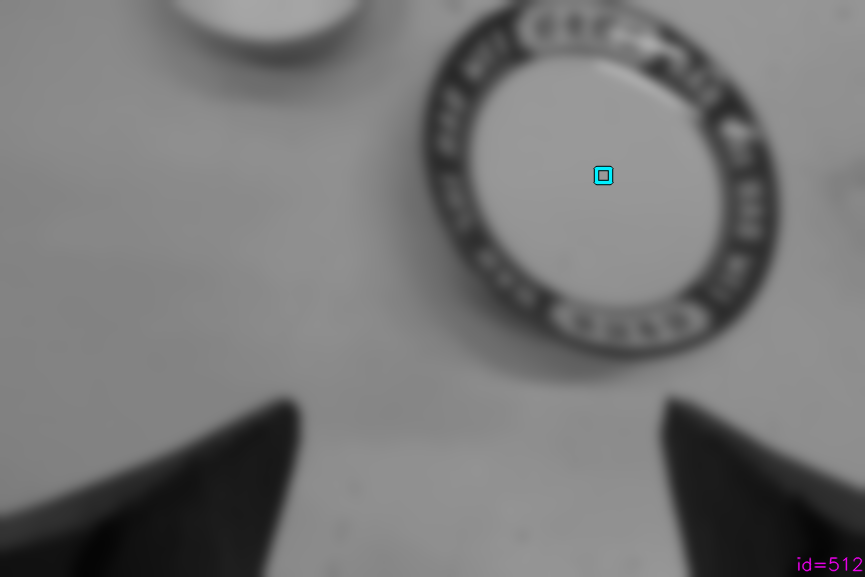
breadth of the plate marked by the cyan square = 19.6 centimeters
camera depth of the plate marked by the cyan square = 35.0 centimeters
